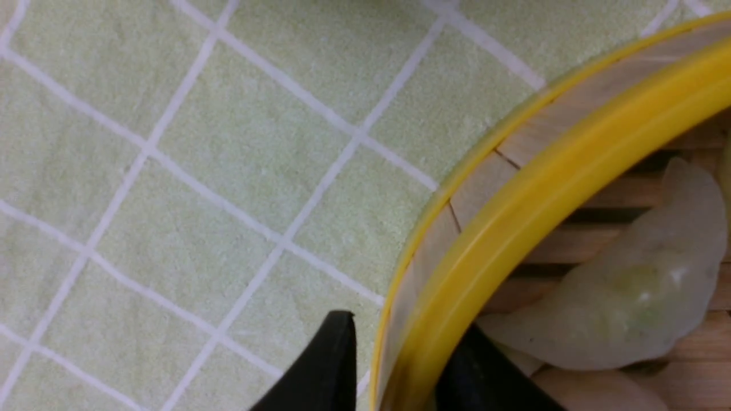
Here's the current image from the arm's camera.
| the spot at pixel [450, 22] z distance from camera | 140 mm |
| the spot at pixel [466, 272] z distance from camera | 79 mm |
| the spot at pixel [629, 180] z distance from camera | 128 mm |
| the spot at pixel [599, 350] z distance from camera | 121 mm |
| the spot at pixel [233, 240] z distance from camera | 159 mm |
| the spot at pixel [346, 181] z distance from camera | 152 mm |
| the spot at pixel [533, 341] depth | 126 mm |
